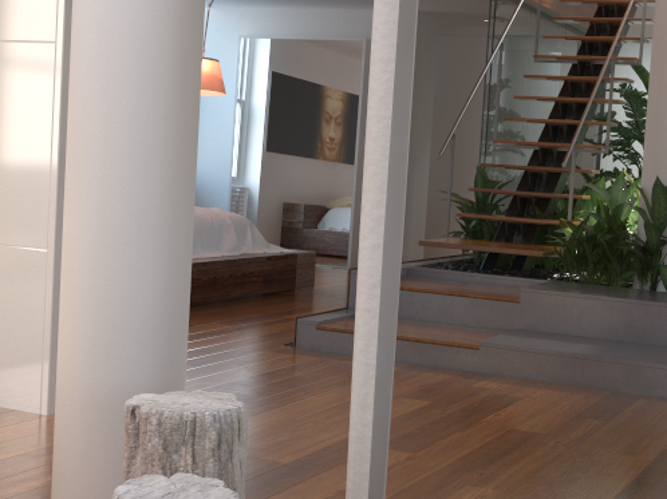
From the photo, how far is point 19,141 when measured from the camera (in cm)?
433

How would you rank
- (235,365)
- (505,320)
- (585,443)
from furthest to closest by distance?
(505,320), (235,365), (585,443)

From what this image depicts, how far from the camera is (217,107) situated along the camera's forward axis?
11.5m

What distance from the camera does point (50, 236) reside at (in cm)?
429

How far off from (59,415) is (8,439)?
0.99m

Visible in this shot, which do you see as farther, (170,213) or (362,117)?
(362,117)

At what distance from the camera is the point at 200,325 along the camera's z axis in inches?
265

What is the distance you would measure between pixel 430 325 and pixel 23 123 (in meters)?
2.69

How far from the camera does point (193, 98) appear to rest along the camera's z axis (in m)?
3.04

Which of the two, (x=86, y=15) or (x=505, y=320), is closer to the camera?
(x=86, y=15)

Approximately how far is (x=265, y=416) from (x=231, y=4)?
23.8ft

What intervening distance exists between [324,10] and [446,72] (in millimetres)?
1533

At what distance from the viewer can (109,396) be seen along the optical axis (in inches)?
118

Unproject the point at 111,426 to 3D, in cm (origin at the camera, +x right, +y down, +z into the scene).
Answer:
(-55, 44, 299)

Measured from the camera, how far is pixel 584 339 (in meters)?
5.97

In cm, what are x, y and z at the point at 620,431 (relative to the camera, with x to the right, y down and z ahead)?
(111, 71, 454)

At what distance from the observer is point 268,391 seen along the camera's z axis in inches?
196

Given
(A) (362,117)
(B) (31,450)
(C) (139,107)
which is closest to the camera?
(C) (139,107)

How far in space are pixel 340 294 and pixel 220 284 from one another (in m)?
1.22

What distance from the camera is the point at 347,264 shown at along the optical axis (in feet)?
35.4

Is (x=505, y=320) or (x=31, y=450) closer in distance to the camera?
(x=31, y=450)

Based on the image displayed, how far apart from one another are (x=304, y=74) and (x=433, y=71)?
120cm

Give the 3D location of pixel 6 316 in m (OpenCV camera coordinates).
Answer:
(-1.18, 0.24, 4.40)
